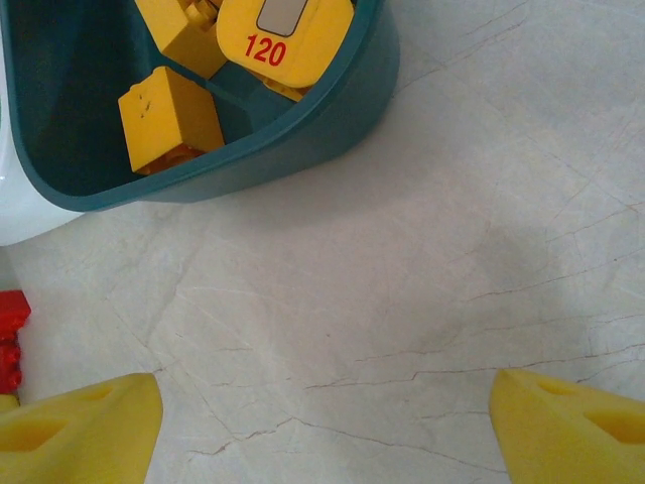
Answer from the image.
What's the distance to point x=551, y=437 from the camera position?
70 millimeters
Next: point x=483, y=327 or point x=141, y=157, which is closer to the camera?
point x=483, y=327
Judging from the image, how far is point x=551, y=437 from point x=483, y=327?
79 millimeters
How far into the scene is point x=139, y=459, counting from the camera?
84 millimeters
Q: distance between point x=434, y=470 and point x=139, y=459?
115 millimeters
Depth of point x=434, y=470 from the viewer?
152 millimeters
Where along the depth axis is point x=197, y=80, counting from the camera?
204 millimeters
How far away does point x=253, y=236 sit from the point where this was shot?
191 millimeters
